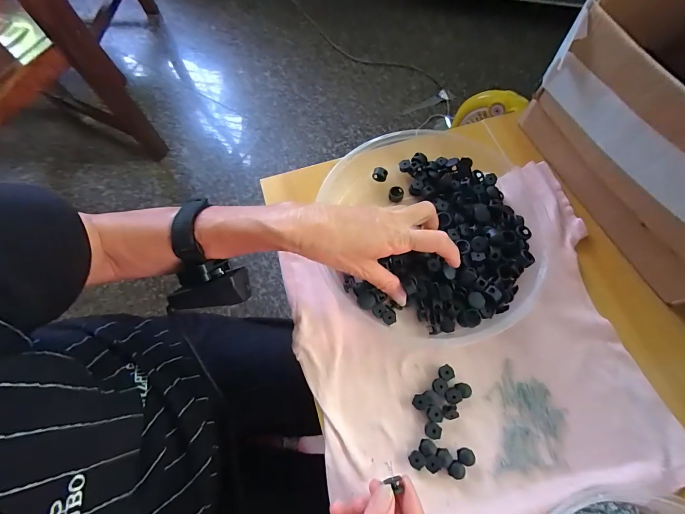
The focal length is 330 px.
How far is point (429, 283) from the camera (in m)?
0.329
